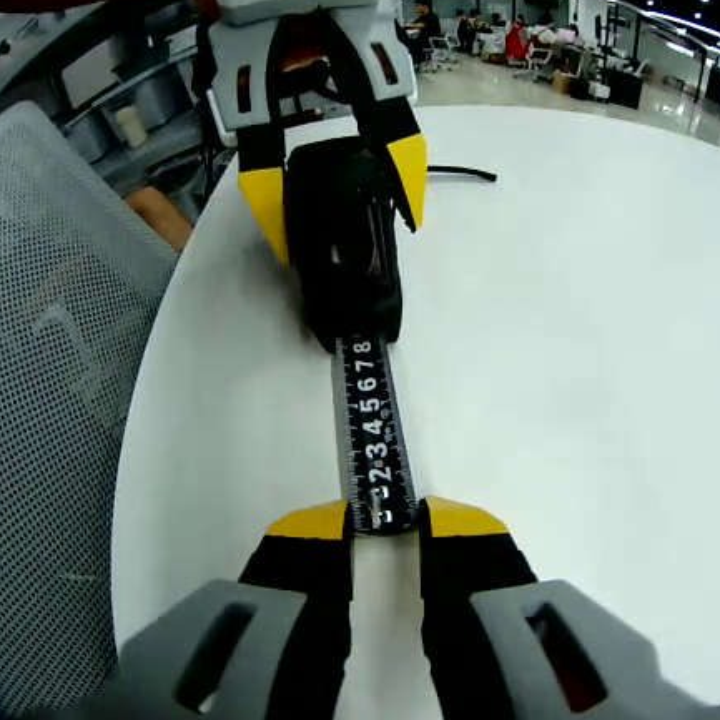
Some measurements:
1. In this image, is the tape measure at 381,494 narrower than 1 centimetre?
no
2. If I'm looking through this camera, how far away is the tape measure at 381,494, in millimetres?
The depth is 112 millimetres.
